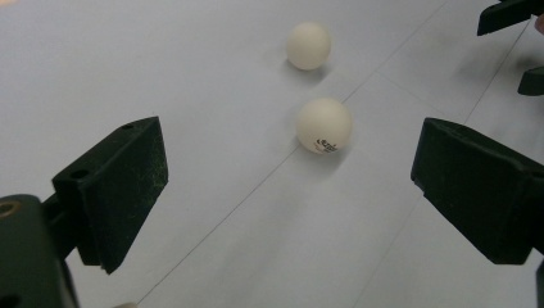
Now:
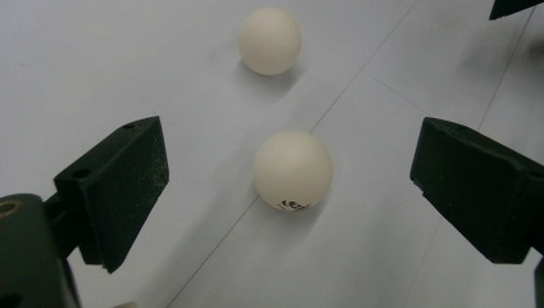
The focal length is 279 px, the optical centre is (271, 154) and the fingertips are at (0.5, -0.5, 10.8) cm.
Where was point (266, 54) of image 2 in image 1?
[306, 52]
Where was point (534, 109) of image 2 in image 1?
[517, 107]
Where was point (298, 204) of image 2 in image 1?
[327, 143]
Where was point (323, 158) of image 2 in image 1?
[347, 117]
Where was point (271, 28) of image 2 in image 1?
[309, 36]
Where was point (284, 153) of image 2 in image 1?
[319, 109]
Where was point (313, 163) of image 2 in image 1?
[339, 117]
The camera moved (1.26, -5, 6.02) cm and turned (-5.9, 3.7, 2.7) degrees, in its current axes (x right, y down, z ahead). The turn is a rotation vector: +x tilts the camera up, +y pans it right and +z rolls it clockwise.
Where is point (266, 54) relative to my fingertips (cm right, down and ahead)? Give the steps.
In image 1: (306, 52)
Lens distortion: small
Corrected for the turn = (306, 52) rotated by (5.9, -3.7, -2.7) degrees = (283, 18)
Parallax in y = 18 − 54 = -36 px
Pixels from centre = 18 − 154 = -136 px
Depth = (focal length × move down − pixels from centre × move ahead) ÷ parallax = (279 × (-5) − (-136) × 6.02) ÷ (-36) = (-1395 − (-818.72)) ÷ (-36) = -576.28 ÷ (-36) = 16.0 cm
Right of the camera = (x − centre x) × depth ÷ focal length = (266 − 271) × 16.0 ÷ 279 = -0.3 cm
Down from the camera = (y − centre y) × depth ÷ focal length = (54 − 154) × 16.0 ÷ 279 = -5.7 cm
From the fingertips = (right, down, depth) − fingertips = (-0.3, -5.7, 16.0) − (0.5, -0.5, 10.8) = (-0.8, -5.2, 5.2) cm
If I closed now, would that point be between the fingertips? no
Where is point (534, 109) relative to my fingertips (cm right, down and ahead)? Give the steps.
In image 1: (517, 107)
Lens distortion: small
Corrected for the turn = (517, 107) rotated by (5.9, -3.7, -2.7) degrees = (489, 69)
Parallax in x = 489 − 534 = -45 px
Pixels from centre = 489 − 271 = 218 px
Depth = (focal length × move right − pixels from centre × move ahead) ÷ parallax = (279 × 1.26 − 218 × 6.02) ÷ (-45) = (351.54 − 1312.36) ÷ (-45) = -960.82 ÷ (-45) = 21.4 cm
Right of the camera = (x − centre x) × depth ÷ focal length = (534 − 271) × 21.4 ÷ 279 = 20.2 cm
Down from the camera = (y − centre y) × depth ÷ focal length = (109 − 154) × 21.4 ÷ 279 = -3.5 cm
From the fingertips = (right, down, depth) − fingertips = (20.2, -3.5, 21.4) − (0.5, -0.5, 10.8) = (19.7, -3.0, 10.6) cm
If I closed now, would that point be between the fingertips? no
